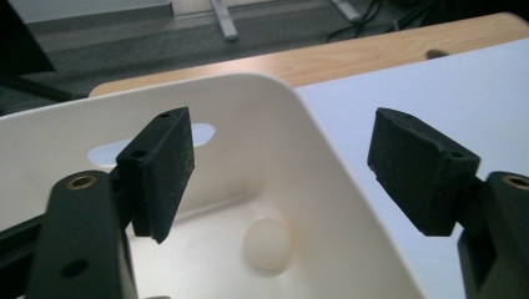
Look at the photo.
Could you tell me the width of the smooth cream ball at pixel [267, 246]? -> 43 millimeters
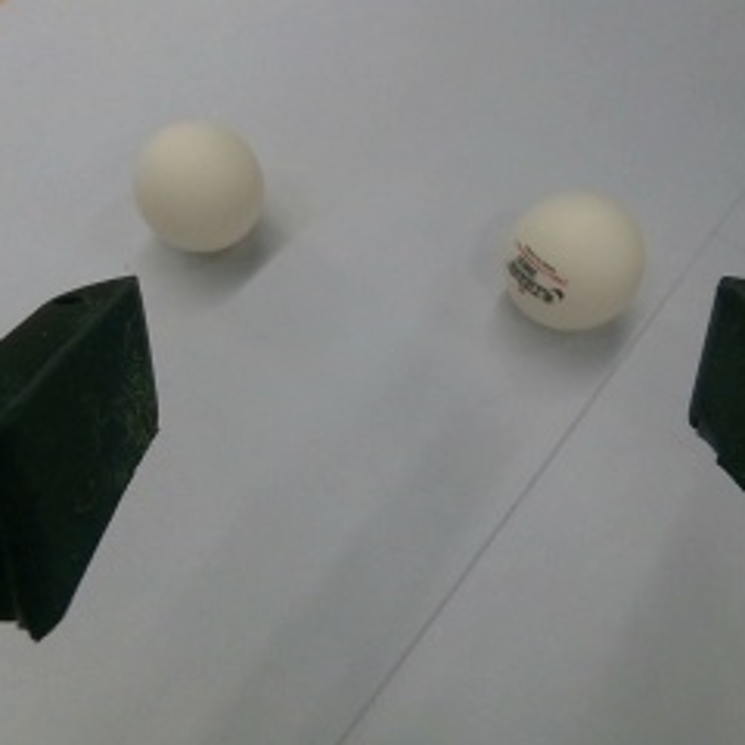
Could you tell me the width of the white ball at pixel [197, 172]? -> 38 millimeters
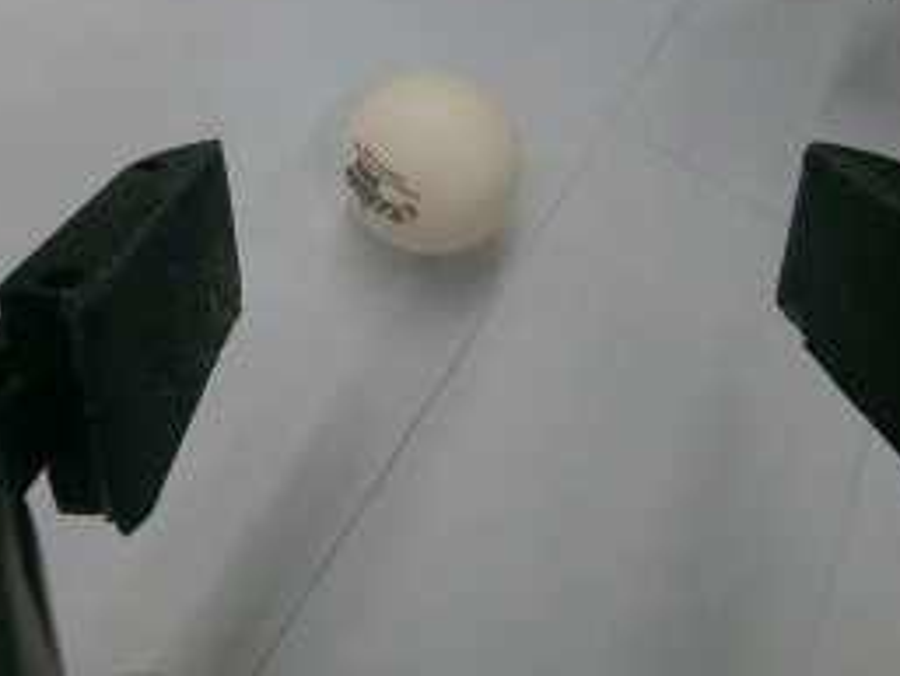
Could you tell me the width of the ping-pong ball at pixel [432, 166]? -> 37 millimeters
